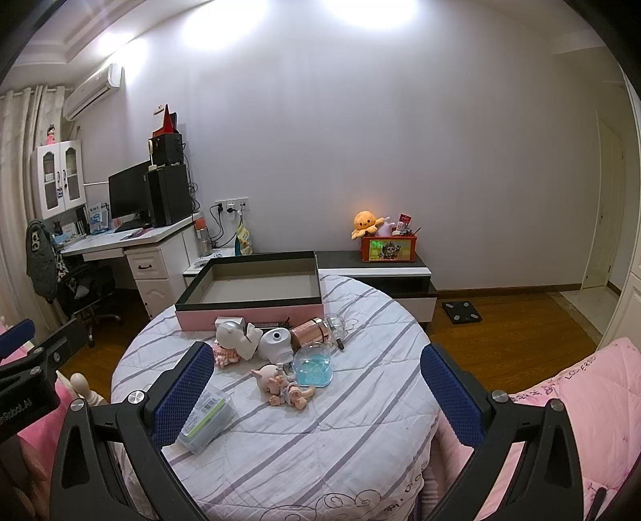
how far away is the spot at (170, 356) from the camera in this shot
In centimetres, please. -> 36
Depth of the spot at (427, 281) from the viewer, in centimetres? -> 130
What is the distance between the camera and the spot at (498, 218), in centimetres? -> 144
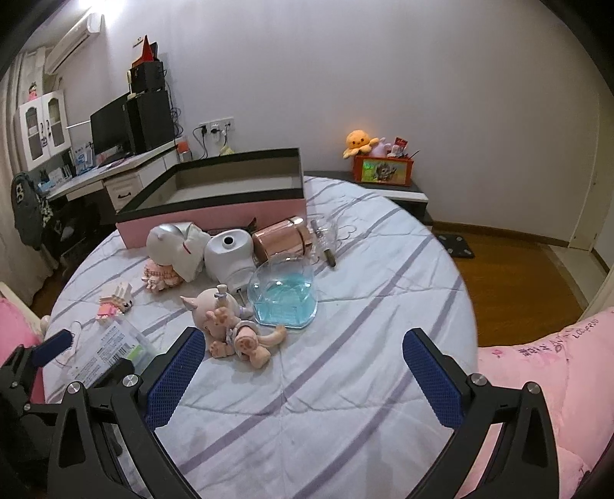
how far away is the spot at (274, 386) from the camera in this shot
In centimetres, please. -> 15
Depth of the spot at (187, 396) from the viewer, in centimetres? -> 14
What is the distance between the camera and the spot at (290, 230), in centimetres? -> 23
